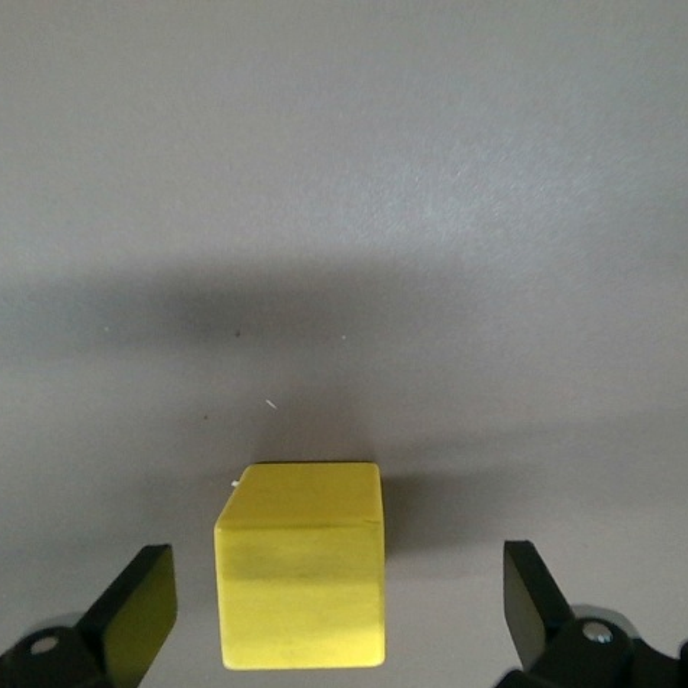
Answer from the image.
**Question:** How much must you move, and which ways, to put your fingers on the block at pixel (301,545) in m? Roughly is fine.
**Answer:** left by 0.01, up by 0.00, forward by 0.00

